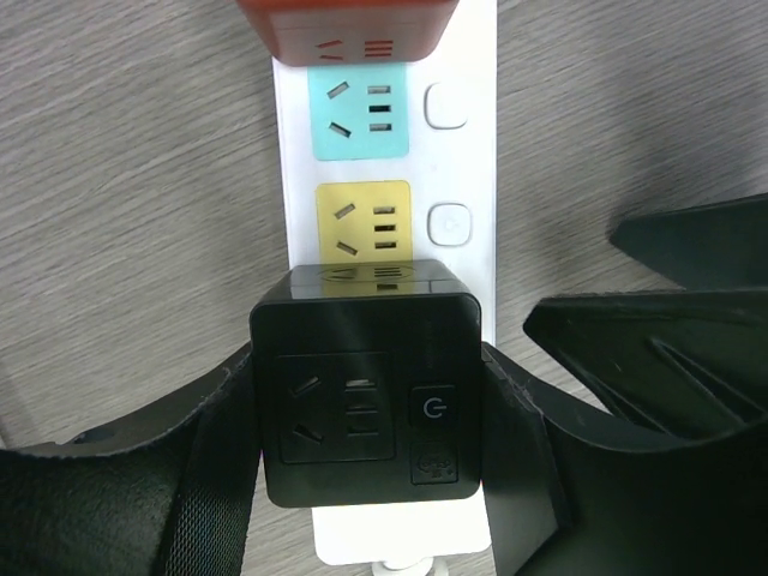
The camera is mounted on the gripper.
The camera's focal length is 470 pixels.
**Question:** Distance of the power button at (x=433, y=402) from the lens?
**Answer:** The depth is 12.5 centimeters.

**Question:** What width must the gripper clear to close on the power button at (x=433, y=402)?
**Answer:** That'd be about 1.2 centimeters.

